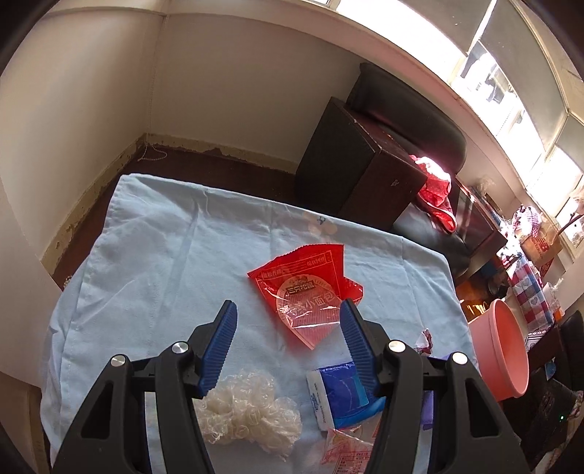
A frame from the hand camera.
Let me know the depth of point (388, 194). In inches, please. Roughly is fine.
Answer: Looks like 22 inches.
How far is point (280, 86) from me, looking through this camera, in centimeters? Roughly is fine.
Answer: Roughly 91 centimeters from the viewpoint.
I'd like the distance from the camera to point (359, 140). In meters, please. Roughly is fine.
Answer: I'd say 0.59 meters.
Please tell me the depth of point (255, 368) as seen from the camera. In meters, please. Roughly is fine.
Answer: Close to 0.16 meters.
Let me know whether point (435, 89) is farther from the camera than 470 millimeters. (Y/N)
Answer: Y
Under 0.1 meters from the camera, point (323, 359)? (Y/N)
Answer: N
